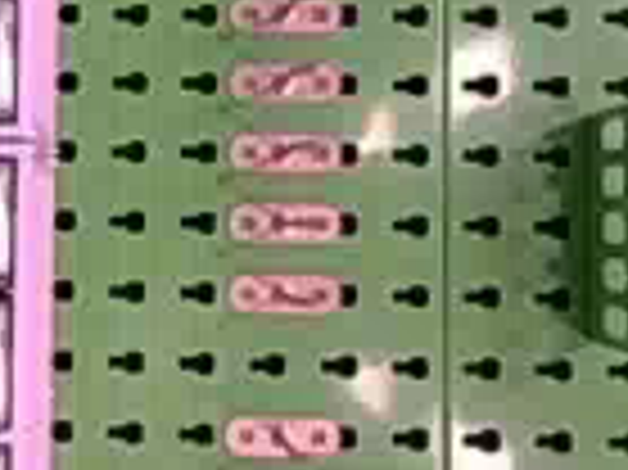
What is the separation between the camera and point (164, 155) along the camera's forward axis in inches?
27.08

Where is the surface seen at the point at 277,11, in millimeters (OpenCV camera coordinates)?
(-28, -160, 700)

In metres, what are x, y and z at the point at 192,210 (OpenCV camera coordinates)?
(-0.088, -0.017, 0.692)

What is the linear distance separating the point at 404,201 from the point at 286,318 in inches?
4.60

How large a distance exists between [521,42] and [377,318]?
22.0 centimetres

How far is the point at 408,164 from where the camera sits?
2.365 feet

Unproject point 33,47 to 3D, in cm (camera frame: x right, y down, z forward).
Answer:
(-16.8, -11.3, 56.5)

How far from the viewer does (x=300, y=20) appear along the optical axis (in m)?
0.703

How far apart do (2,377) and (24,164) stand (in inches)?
4.72

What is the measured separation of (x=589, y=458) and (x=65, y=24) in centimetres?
47.5

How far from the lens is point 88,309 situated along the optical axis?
2.228 ft

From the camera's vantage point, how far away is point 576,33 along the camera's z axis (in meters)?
0.736

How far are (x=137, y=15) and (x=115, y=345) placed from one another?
240mm

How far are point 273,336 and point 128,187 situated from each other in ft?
0.478

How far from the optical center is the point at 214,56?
2.276 ft

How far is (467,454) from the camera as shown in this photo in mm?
723

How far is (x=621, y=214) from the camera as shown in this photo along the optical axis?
69.9 centimetres

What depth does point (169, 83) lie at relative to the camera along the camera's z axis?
688mm
